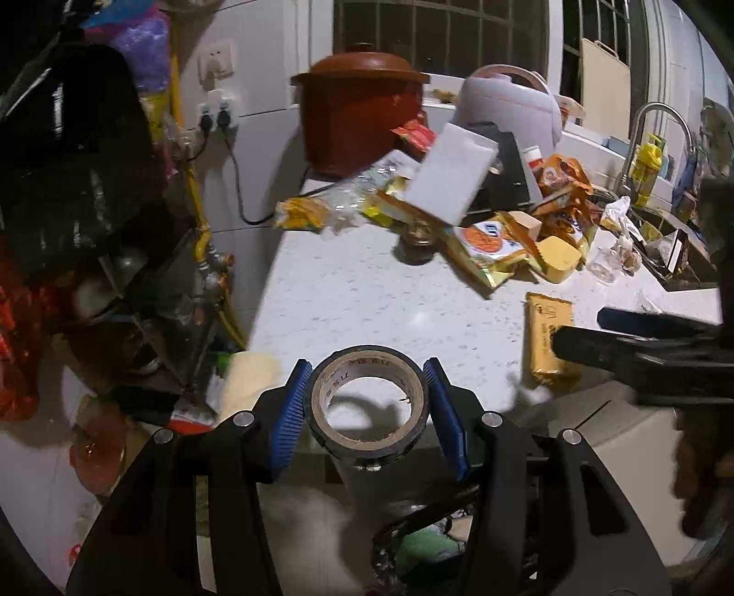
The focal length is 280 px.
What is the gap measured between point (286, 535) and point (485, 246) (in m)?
0.906

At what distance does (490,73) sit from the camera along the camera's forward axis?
1.219 ft

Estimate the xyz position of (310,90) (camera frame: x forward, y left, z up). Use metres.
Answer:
(0.324, 0.085, 0.304)

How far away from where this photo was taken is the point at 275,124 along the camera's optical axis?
1.679ft

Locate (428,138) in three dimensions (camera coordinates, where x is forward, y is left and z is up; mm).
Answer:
(347, -84, 226)

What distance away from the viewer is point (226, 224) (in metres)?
0.660

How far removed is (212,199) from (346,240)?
0.531 metres

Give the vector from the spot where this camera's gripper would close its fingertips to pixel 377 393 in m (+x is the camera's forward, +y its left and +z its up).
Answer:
(0.028, -0.005, -0.020)

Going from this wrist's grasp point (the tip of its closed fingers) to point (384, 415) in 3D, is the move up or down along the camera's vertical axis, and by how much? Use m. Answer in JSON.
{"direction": "down", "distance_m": 0.030}

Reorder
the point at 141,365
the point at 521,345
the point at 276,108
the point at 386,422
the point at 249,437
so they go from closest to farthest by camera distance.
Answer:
the point at 249,437 < the point at 386,422 < the point at 521,345 < the point at 276,108 < the point at 141,365

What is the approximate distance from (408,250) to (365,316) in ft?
0.253

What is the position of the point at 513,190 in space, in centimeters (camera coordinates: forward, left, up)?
(26.6, -15.9, 11.9)

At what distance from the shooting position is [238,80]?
0.424 metres

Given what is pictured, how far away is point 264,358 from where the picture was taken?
0.546ft

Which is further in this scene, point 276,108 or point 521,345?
point 276,108

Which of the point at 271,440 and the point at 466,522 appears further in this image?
the point at 466,522

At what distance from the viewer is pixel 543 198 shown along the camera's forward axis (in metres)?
0.270

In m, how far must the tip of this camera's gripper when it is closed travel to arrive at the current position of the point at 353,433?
0.041

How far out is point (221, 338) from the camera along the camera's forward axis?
87.5 centimetres

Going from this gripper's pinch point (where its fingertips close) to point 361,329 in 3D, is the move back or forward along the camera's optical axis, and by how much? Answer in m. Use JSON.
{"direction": "forward", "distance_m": 0.063}

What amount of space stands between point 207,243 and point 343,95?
1.685 feet

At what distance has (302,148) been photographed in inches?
21.86

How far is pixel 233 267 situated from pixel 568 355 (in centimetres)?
80.4

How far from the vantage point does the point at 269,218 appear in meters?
0.658

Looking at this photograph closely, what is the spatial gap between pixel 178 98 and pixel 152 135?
28.3cm

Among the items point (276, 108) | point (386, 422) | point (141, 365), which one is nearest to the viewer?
point (386, 422)
